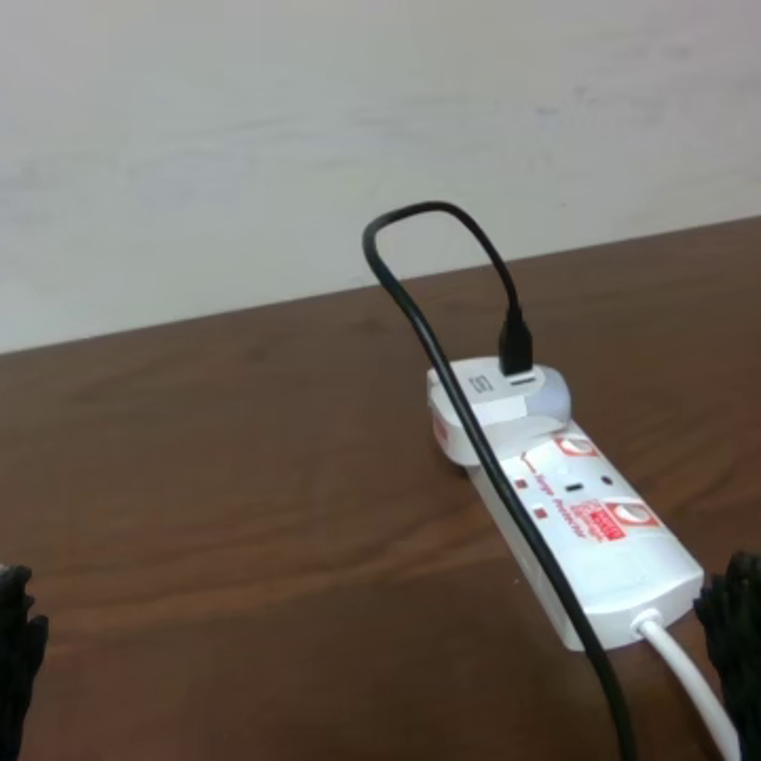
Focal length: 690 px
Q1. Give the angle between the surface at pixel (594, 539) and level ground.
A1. 1°

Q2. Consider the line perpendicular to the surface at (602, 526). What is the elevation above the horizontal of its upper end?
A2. 89°

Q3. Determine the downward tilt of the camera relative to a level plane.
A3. 30°

